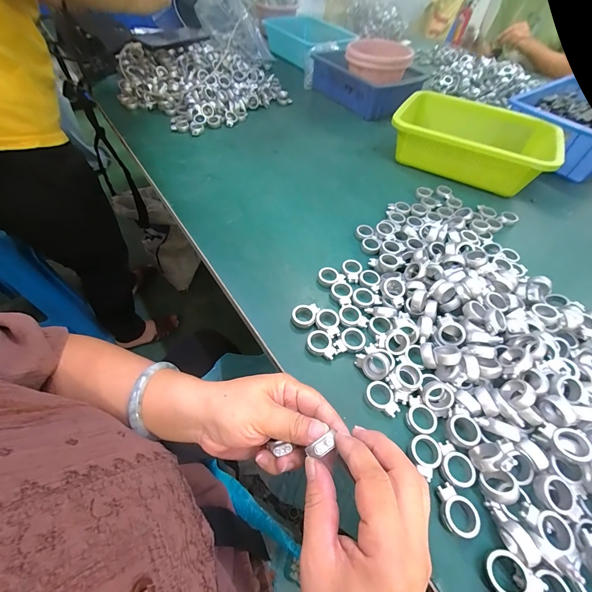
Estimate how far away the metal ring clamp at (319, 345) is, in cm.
30.2
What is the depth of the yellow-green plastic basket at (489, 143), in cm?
51.5
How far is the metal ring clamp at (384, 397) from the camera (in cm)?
27.1
